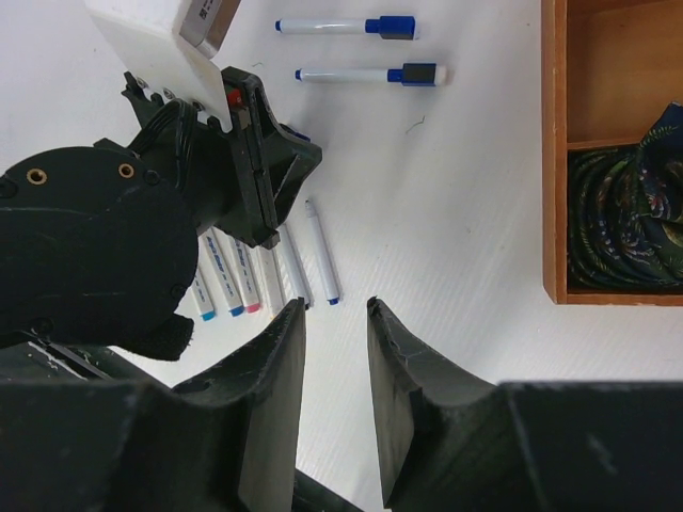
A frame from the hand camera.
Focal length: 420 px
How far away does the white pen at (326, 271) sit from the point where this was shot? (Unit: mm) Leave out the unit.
327
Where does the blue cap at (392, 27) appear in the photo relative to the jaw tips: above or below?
above
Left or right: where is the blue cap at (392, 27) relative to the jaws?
right
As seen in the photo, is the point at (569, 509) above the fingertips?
no
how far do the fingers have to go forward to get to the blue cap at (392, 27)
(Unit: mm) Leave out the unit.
216
